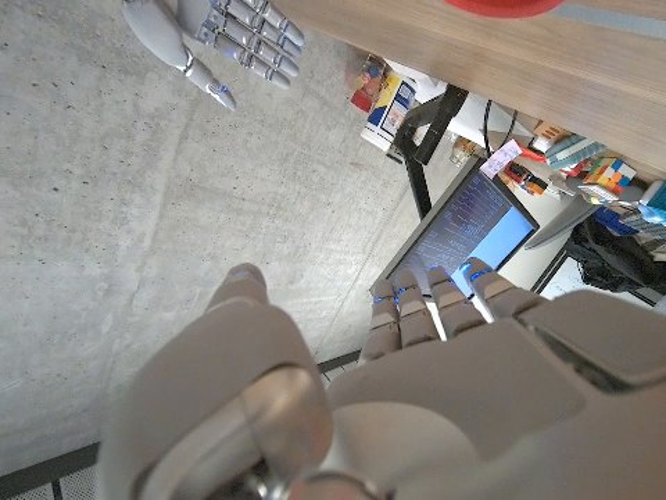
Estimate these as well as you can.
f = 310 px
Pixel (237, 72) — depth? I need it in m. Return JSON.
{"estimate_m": 0.892}
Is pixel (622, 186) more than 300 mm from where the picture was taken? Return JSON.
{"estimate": true}
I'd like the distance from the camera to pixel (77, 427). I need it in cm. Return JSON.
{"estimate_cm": 116.9}
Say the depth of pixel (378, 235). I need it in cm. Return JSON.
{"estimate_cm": 177.8}
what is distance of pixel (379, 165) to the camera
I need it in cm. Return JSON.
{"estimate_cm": 146.6}
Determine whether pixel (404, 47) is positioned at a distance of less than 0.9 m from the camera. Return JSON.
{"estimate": true}
